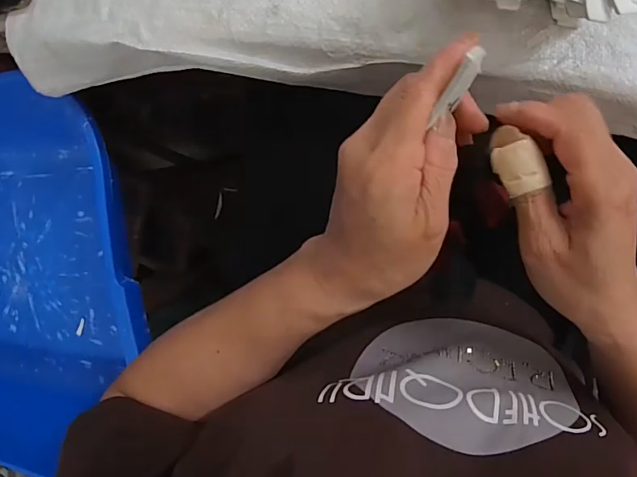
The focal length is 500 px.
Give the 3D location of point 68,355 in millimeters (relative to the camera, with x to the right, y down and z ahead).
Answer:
(-398, 196, 694)

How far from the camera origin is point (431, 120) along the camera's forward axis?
21.3cm

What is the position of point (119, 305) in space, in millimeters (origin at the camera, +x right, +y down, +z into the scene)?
(-202, 72, 468)

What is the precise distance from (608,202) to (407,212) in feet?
0.288

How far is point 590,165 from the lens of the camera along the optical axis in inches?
7.01

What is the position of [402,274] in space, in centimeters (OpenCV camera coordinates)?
(4.0, 1.8, 23.7)

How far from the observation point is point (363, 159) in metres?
0.214

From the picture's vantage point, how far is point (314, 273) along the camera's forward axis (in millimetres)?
257

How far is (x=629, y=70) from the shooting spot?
27.4 cm

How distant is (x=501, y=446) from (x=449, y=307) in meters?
0.152

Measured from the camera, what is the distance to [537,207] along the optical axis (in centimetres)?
20.0

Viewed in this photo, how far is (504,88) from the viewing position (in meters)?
0.305

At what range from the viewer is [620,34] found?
0.272 m

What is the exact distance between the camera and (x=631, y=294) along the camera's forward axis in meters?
0.202

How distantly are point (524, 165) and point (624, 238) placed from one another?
0.058m
